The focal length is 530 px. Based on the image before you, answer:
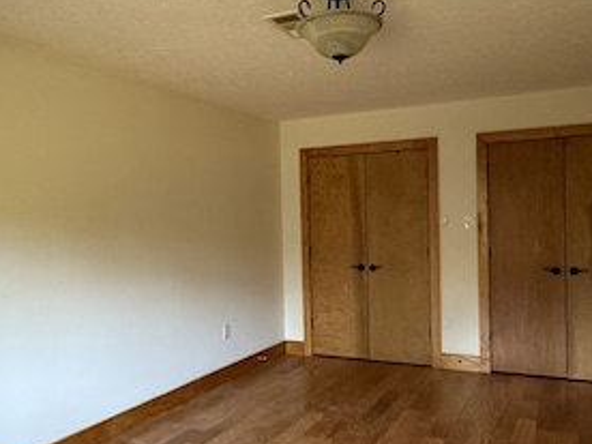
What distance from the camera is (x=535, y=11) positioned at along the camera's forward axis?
8.24 ft

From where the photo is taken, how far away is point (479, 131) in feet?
14.5

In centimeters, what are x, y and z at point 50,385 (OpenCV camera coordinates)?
(-135, 90, 296)

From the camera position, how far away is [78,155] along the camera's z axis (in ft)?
10.4

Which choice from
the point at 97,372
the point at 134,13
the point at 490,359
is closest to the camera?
the point at 134,13

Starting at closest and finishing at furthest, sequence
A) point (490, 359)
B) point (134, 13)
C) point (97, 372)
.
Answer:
point (134, 13), point (97, 372), point (490, 359)

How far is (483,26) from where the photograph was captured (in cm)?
270

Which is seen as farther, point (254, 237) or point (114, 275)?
point (254, 237)

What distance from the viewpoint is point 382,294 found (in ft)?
16.0

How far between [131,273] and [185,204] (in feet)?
2.41

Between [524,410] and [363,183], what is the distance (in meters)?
2.34

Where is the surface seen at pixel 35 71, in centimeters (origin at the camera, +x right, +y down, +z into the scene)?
(-140, -81, 291)

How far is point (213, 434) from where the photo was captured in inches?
130

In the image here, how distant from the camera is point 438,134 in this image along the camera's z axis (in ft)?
15.0

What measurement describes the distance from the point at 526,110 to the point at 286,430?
10.0 feet

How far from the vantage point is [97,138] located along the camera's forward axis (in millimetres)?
3292

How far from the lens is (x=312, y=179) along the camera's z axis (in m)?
5.23

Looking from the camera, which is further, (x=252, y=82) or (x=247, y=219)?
(x=247, y=219)

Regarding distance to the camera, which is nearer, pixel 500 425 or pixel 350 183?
pixel 500 425

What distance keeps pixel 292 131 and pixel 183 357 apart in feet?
8.00

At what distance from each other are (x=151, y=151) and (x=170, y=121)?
12.3 inches

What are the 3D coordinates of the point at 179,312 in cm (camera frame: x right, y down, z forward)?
(-86, 67, 394)

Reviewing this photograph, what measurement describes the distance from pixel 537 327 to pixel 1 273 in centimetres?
380
